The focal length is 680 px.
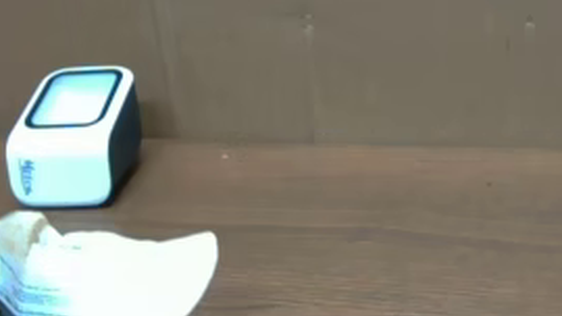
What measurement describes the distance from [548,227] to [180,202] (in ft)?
0.95

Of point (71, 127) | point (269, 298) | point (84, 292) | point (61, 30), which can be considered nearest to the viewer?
point (84, 292)

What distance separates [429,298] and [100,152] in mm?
290

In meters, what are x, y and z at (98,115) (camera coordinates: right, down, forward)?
(-0.153, -0.036, 0.575)

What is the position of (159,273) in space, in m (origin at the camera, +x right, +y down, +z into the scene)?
(-0.055, 0.052, 0.307)

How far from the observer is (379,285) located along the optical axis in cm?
43.2

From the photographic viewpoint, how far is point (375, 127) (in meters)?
0.63

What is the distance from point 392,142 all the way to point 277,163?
111 millimetres

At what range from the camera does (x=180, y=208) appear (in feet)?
1.82

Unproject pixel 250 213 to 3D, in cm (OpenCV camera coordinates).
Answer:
(-2.3, 4.4, 53.8)

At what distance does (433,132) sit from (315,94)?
4.56 inches

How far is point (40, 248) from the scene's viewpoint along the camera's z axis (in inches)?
12.94

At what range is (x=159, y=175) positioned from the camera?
24.32 inches

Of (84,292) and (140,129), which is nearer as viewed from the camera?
(84,292)

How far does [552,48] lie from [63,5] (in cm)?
46.4

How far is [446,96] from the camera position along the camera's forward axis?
0.60 metres

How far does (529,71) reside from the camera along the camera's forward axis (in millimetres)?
571

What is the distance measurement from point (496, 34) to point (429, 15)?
0.192ft

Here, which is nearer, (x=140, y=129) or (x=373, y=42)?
(x=373, y=42)

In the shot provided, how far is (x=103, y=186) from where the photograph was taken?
56.1 centimetres

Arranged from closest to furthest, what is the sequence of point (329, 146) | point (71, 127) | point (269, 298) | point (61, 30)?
point (269, 298)
point (71, 127)
point (329, 146)
point (61, 30)

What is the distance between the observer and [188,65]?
66.4 cm

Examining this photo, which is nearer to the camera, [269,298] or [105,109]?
[269,298]
